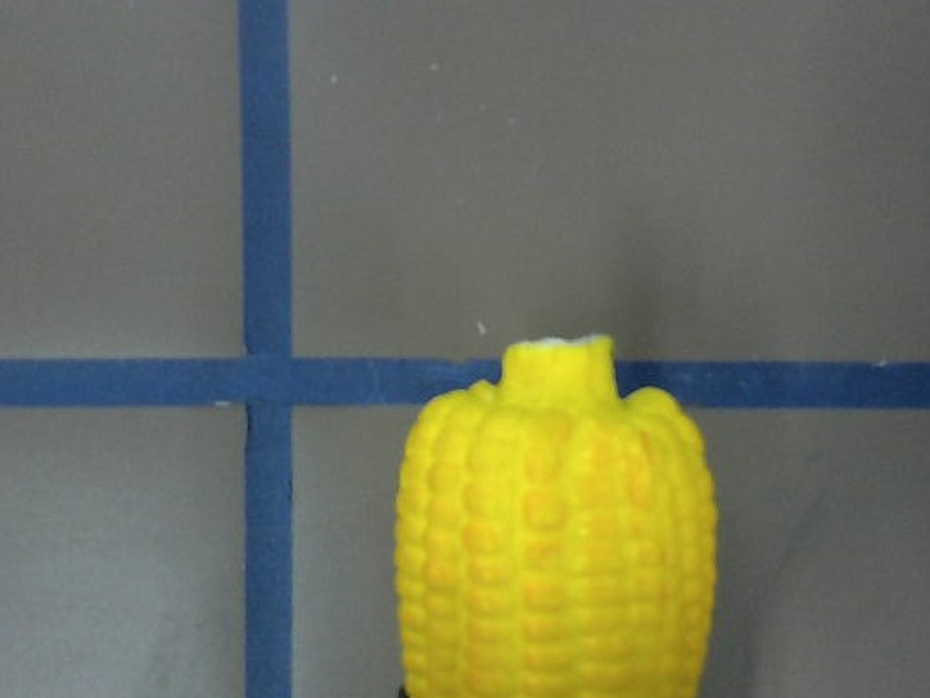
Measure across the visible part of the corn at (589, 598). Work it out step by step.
Actual span: about 4.7 cm
Endpoints: (399, 598), (711, 598)
Span in the image = 711 - 399 = 312 px
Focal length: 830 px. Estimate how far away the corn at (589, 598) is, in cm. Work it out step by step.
Distance = focal length * actual span / span in the image = 830 * 4.7 / 312 = 12.5 cm
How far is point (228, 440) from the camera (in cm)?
17.5
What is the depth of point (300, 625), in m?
0.178
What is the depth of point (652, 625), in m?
0.119
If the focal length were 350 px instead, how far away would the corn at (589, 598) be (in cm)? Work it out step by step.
Distance = focal length * actual span / span in the image = 350 * 4.7 / 312 = 5.3 cm
